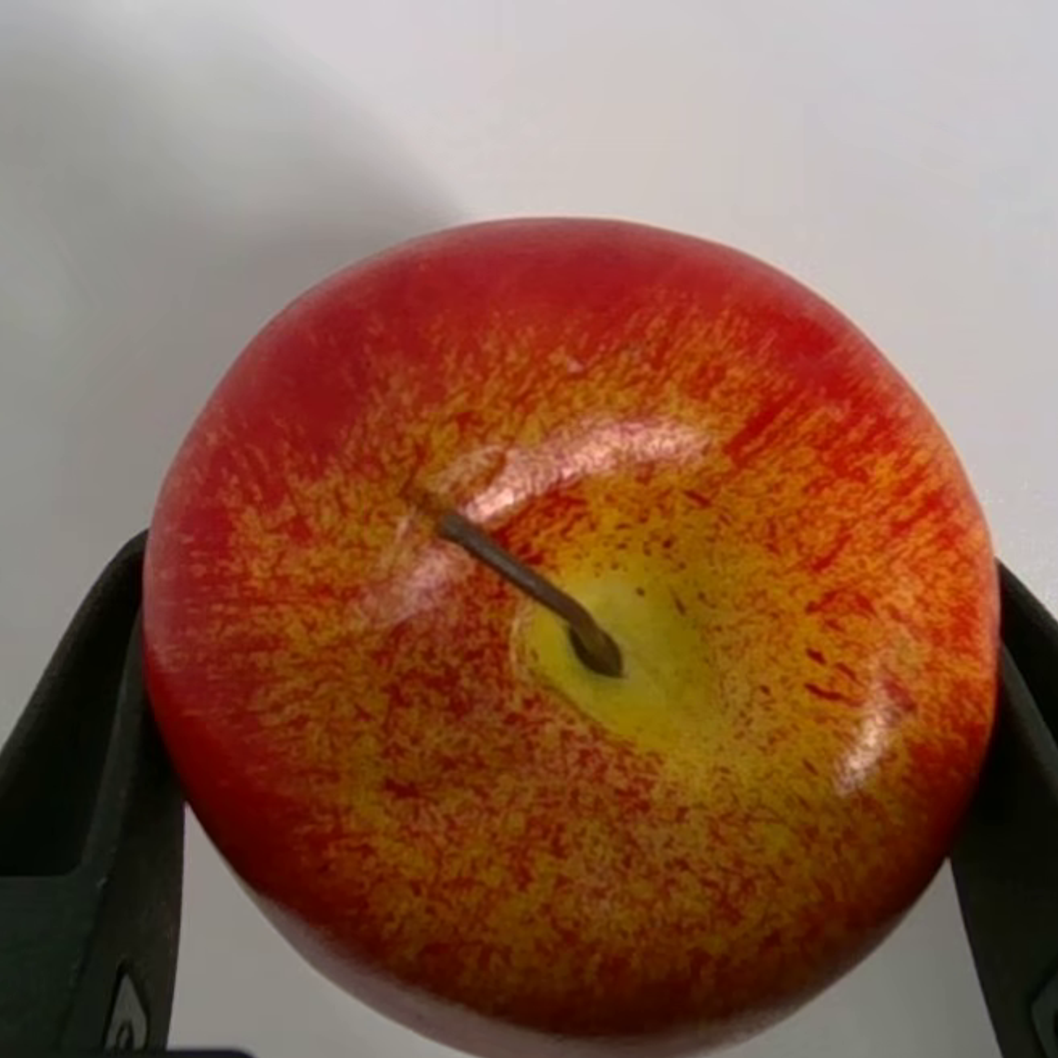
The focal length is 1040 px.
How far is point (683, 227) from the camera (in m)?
0.171
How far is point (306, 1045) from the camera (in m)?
0.172
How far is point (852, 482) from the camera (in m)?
0.083
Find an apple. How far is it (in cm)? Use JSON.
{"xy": [574, 843], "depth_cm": 7.6}
